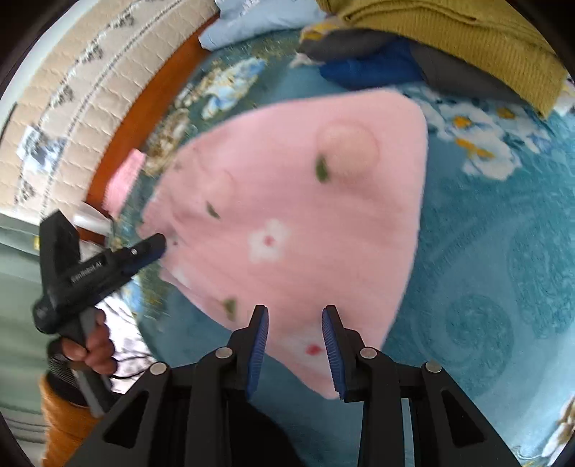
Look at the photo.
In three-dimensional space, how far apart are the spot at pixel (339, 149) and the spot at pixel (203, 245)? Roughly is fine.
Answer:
15 centimeters.
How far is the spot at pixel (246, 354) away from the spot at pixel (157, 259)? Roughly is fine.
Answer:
20 centimeters.
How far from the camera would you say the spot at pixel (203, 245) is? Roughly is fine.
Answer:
20 centimeters.
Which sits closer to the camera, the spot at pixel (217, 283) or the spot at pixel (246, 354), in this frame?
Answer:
The spot at pixel (246, 354).
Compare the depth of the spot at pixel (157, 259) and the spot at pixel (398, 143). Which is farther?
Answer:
The spot at pixel (157, 259).
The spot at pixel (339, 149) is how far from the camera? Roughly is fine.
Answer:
13 centimeters.
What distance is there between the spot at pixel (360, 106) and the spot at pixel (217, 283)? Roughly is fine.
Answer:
18 centimeters.
